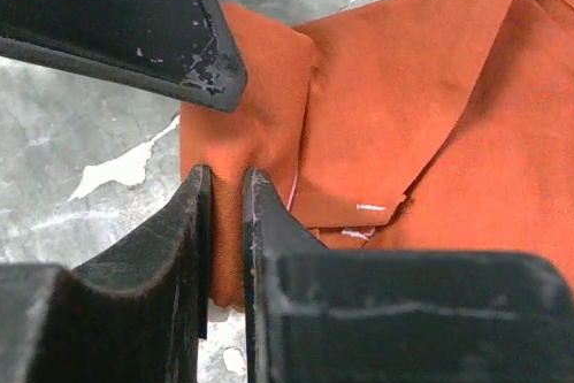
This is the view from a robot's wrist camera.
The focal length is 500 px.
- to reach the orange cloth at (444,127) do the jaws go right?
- Yep
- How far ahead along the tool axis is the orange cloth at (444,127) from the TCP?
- I'd say 11 millimeters.
